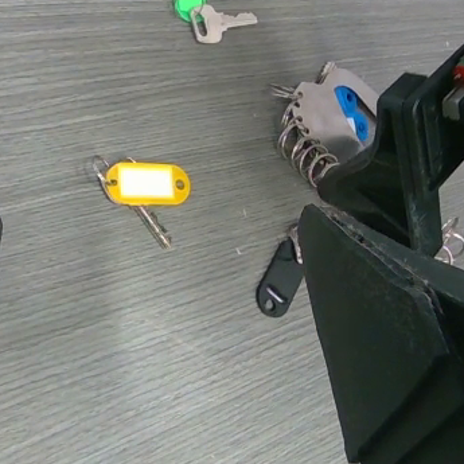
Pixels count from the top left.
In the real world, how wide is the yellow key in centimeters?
2.2 cm
